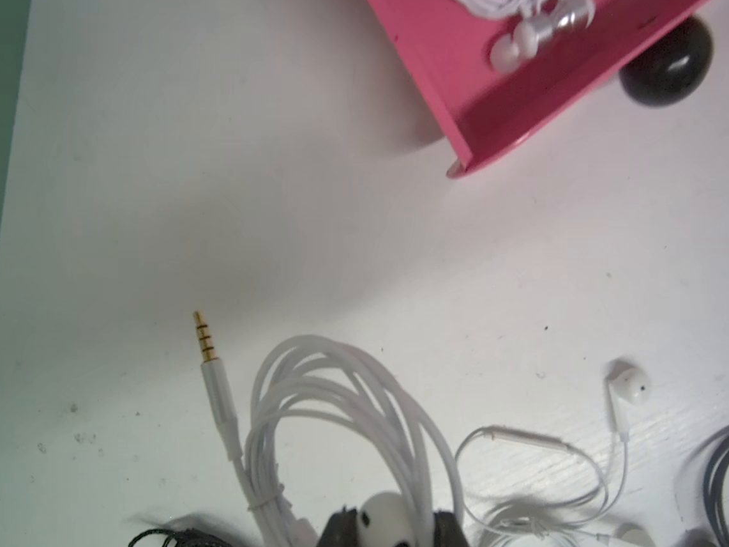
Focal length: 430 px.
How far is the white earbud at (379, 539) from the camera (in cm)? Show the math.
True size ≈ 1.1 cm
Endpoints: (358, 540), (416, 538)
Apparent size = sqrt((416 - 358)^2 + (540 - 538)^2) = 58 px
Distance = focal length * true size / apparent size = 430 * 1.1 / 58 = 8.2 cm
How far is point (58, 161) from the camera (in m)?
0.225
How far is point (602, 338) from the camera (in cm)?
20.6
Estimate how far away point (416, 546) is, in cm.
8.6
